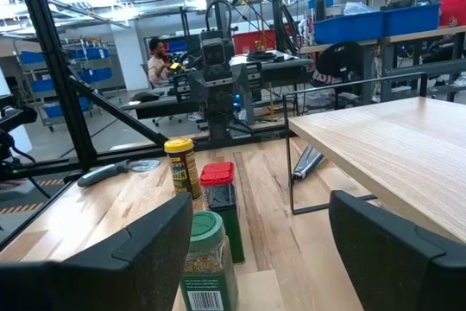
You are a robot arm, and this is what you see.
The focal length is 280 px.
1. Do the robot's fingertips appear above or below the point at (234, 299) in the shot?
above
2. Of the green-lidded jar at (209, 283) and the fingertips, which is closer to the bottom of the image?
the green-lidded jar at (209, 283)
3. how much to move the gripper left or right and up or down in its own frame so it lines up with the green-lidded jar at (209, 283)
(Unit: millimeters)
left: 34 millimeters, down: 128 millimeters
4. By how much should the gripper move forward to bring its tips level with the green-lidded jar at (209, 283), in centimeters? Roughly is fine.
approximately 9 centimeters
